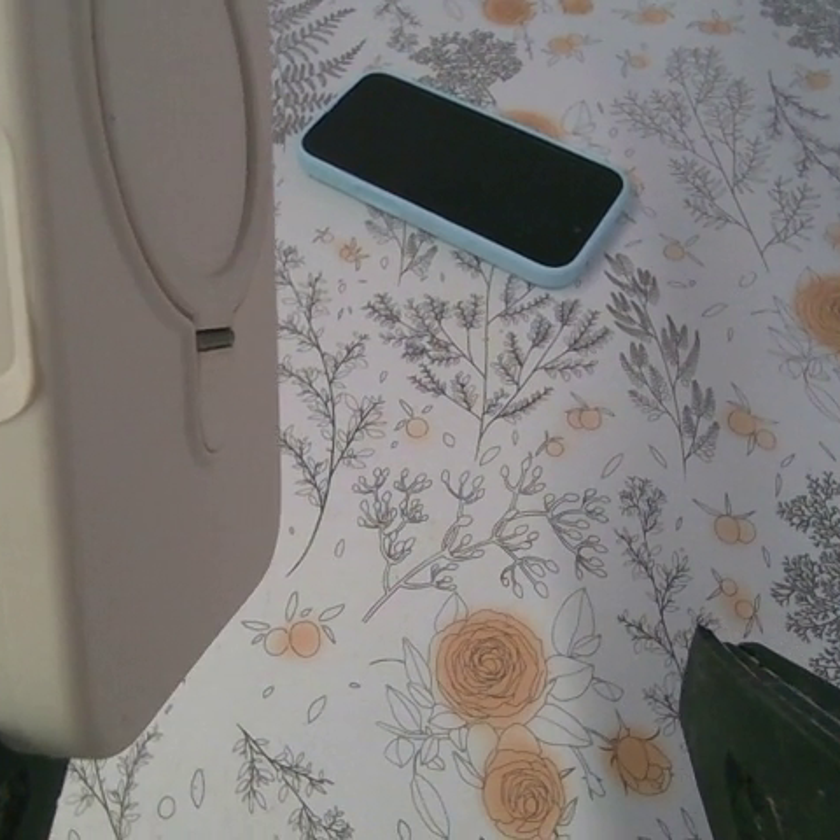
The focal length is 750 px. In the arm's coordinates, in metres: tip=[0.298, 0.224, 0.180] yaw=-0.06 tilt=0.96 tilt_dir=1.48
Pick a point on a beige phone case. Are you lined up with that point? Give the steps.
Beige phone case: at (91, 104)
Where the gripper would land, going straight down: (377, 788)
Error right in the picture ~ -0.030 m
Error up in the picture ~ 0.042 m
Picture right, in the arm's axes = (cos(yaw), sin(yaw)) = (cos(-0.06), sin(-0.06)) = (0.998, -0.060)
Picture up, in the arm's axes = (-sin(yaw), cos(yaw)) = (0.060, 0.998)
Move = error right * picture right + error up * picture up = -0.030 * (0.998, -0.060) + 0.042 * (0.060, 0.998) = (-0.027, 0.044) m
Goal = tip + move = (0.298, 0.224) + (-0.027, 0.044) = (0.271, 0.268) m
Distance to move = sqrt((-0.027)**2 + 0.044**2) = 0.052 m
Lined up (within 0.02 m)? 0.052 >= 0.02, so no
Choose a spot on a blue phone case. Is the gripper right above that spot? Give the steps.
Blue phone case: at (545, 275)
Where the gripper would land, going straight down: (377, 788)
Error right in the picture ~ 0.072 m
Error up in the picture ~ 0.201 m
Picture right, in the arm's axes = (cos(yaw), sin(yaw)) = (cos(-0.06), sin(-0.06)) = (0.998, -0.060)
Picture up, in the arm's axes = (-sin(yaw), cos(yaw)) = (0.060, 0.998)
Move = error right * picture right + error up * picture up = 0.072 * (0.998, -0.060) + 0.201 * (0.060, 0.998) = (0.084, 0.196) m
Goal = tip + move = (0.298, 0.224) + (0.084, 0.196) = (0.382, 0.420) m
Distance to move = sqrt(0.084**2 + 0.196**2) = 0.213 m
Lined up (within 0.02 m)? 0.213 >= 0.02, so no
